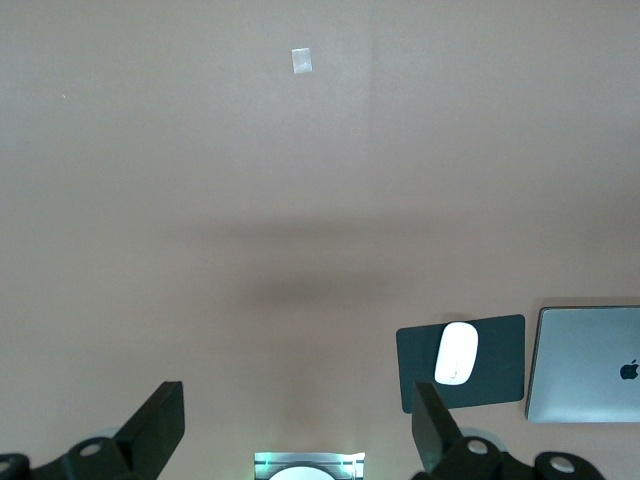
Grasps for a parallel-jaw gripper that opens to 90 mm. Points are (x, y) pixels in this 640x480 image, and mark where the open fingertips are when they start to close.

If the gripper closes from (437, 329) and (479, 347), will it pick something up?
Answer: Yes

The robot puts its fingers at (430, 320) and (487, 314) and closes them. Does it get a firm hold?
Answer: No

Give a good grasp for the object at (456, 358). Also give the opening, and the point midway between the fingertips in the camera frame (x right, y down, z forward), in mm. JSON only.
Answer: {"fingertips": [[431, 349], [477, 353]], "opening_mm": 77, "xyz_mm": [212, 173, 623]}

